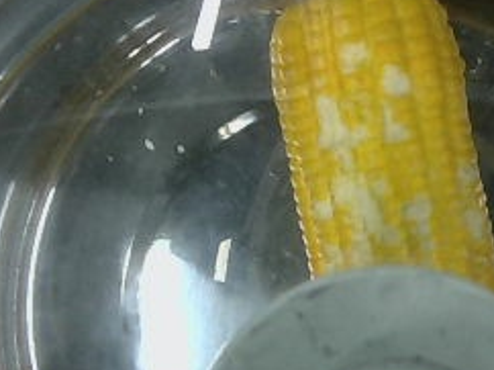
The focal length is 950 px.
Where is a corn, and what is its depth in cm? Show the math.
Pixel: (366, 58)
Edge pixels: (289, 159), (470, 127)
Size in the image = sqrt((470 - 289)^2 + (159 - 127)^2) = 184 px
True size: about 4.7 cm
Distance = focal length * true size / size in the image = 950 * 4.7 / 184 = 24.3 cm
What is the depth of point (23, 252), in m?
0.257
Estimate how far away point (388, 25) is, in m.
0.234
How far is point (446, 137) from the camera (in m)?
0.238
